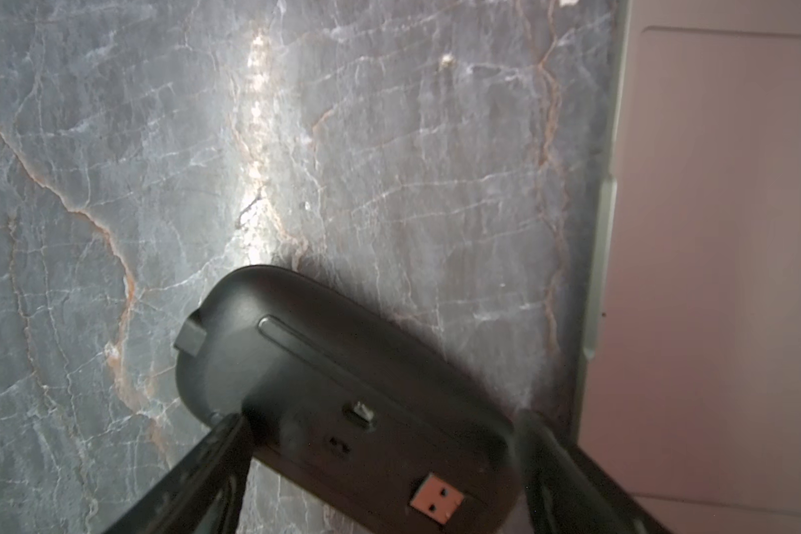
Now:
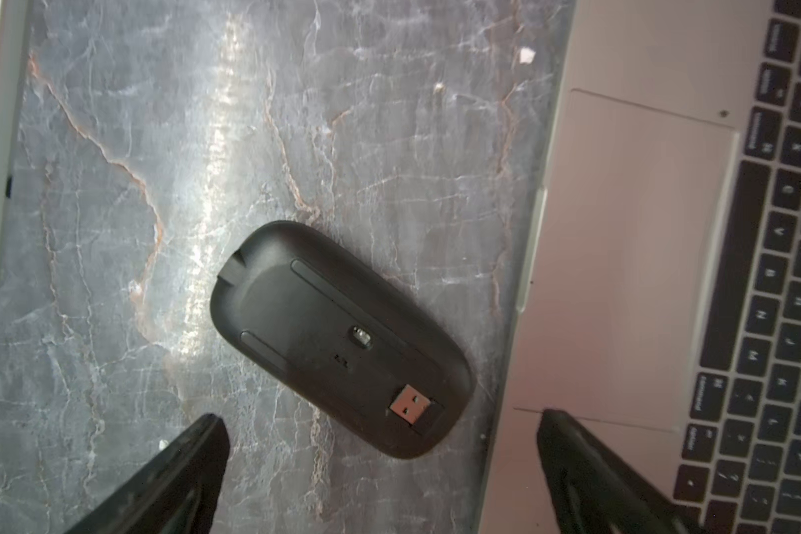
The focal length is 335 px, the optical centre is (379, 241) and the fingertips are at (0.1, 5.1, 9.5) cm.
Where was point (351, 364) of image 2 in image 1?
[352, 450]
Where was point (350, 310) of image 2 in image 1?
[341, 380]
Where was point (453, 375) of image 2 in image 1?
[492, 459]
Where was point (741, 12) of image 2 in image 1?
out of view
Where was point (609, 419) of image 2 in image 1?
[735, 502]
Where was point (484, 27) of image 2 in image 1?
out of view
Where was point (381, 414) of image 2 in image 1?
[399, 513]
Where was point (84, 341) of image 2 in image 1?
[67, 414]
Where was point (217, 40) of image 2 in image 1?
[168, 50]
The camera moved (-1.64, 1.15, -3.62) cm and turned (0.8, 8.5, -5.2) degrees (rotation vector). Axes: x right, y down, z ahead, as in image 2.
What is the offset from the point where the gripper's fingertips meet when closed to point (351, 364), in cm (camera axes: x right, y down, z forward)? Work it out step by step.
Same point in image 1: (352, 450)
Lens distortion: small
Corrected for the turn = (352, 450) rotated by (-0.8, -8.5, 5.2) degrees = (281, 457)
Parallax in y = 457 - 364 = 93 px
Pixels from centre = 457 - 241 = 216 px
Depth = (focal length * move down - pixels from centre * move ahead) / parallax = (335 * 1.15 - 216 * (-3.62)) / 93 = (385.25 - (-781.92)) / 93 = 1167.17 / 93 = 12.6 cm
Right of the camera ~ -1.0 cm
Down from the camera ~ 4.3 cm
From the fingertips = (right, down, depth) - fingertips = (-1.0, 4.3, 12.6) - (0.1, 5.1, 9.5) = (-1.1, -0.8, 3.1) cm
Is that point where the fingertips would close? no
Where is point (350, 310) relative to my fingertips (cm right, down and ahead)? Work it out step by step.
Same point in image 1: (341, 380)
Lens distortion: small
Corrected for the turn = (341, 380) rotated by (-0.8, -8.5, 5.2) degrees = (276, 384)
Parallax in x = 276 - 350 = -74 px
Pixels from centre = 276 - 379 = -103 px
Depth = (focal length * move right - pixels from centre * move ahead) / parallax = (335 * (-1.64) - (-103) * (-3.62)) / (-74) = (-549.4 - 372.86) / (-74) = -922.26 / (-74) = 12.5 cm
Right of the camera ~ -1.1 cm
Down from the camera ~ 2.4 cm
From the fingertips = (right, down, depth) - fingertips = (-1.1, 2.4, 12.5) - (0.1, 5.1, 9.5) = (-1.2, -2.7, 3.0) cm
Is that point where the fingertips would close? no
